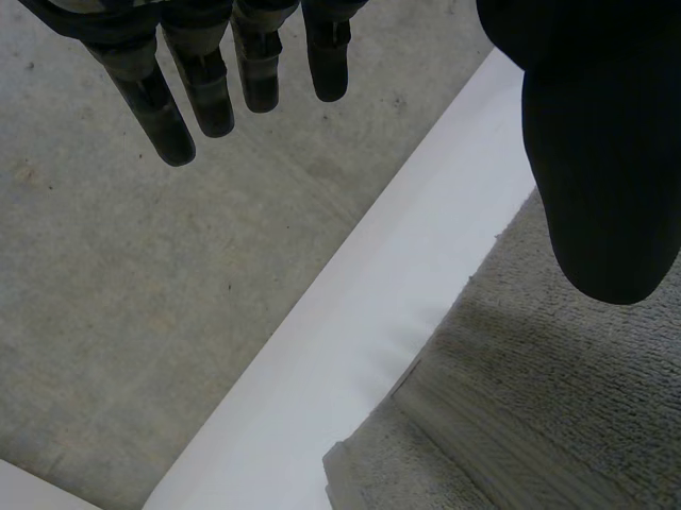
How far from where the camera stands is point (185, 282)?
62.4 centimetres

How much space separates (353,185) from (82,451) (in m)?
0.568

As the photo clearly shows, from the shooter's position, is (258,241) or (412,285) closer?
(412,285)

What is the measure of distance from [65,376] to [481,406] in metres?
0.590

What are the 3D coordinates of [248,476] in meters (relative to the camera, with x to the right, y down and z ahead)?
(-0.088, 0.206, 0.391)

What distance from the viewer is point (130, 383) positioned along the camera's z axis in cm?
60.6

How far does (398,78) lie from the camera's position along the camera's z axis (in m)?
0.717

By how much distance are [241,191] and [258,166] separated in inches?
1.90

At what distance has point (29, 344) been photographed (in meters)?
0.564

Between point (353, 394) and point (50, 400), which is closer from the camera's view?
point (353, 394)

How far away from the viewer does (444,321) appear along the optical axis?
30.3 cm

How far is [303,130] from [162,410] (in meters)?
0.484

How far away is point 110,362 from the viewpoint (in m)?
0.597

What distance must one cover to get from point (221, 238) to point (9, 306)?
29.2 centimetres

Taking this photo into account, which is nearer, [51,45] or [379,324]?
[379,324]

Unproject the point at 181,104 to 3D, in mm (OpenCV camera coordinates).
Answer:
(-235, -226, 609)

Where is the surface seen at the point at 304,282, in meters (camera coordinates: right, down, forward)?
(-0.060, 0.038, 0.681)

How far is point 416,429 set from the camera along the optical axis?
255 millimetres

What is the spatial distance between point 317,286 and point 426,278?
0.295 metres

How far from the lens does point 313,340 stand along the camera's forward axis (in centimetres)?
49.4

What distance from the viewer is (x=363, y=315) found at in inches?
16.88
